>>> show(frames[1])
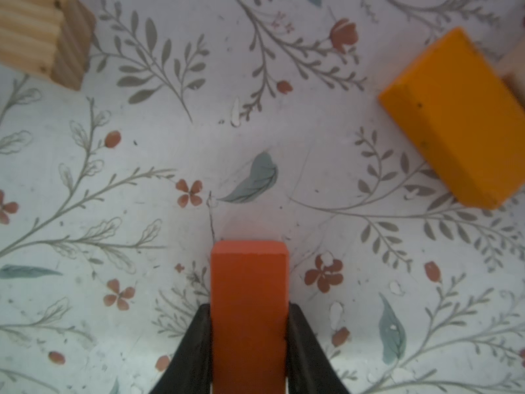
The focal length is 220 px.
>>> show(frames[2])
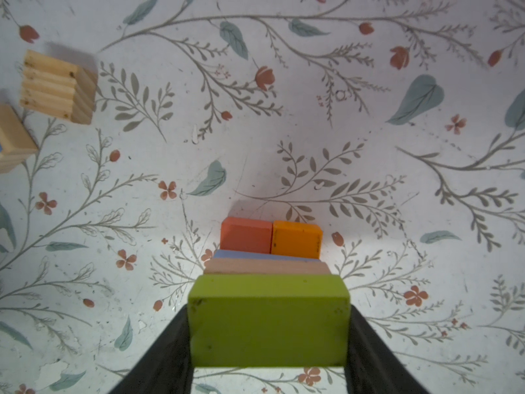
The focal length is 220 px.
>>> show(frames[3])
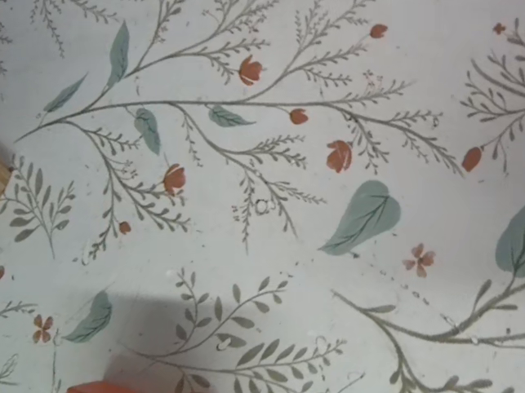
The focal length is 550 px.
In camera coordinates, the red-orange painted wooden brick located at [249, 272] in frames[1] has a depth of 8.2 cm.
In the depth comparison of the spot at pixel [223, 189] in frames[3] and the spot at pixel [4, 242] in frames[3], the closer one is the spot at pixel [223, 189] in frames[3].
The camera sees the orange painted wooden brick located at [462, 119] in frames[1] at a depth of 8.5 cm.
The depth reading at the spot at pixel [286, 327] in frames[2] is 8.2 cm.
